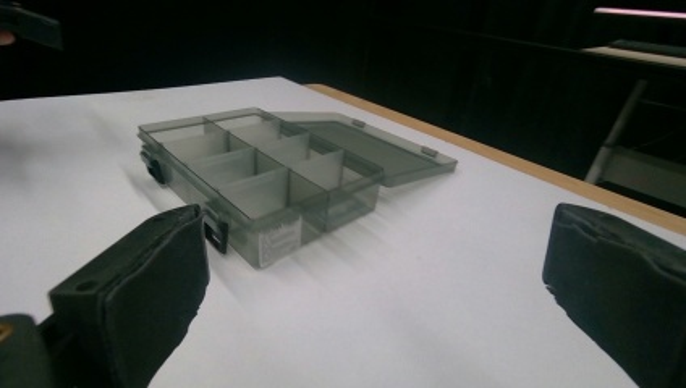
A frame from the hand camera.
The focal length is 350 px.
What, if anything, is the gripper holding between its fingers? The gripper is open and isn't holding anything.
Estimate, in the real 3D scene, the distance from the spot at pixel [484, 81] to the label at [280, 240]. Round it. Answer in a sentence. The segment joining the spot at pixel [484, 81] and the label at [280, 240] has a length of 149 centimeters.
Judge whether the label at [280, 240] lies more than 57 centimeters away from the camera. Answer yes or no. no
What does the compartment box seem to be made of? It seems to be made of translucent grey plastic.
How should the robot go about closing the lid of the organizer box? It should gently swing the lid up and over on its hinges, then press the latches shut without forcing the thin plastic.
